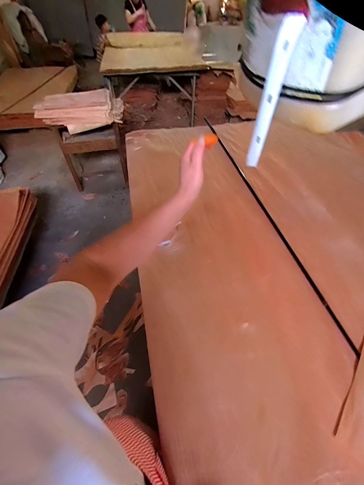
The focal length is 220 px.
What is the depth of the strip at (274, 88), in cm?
18.4
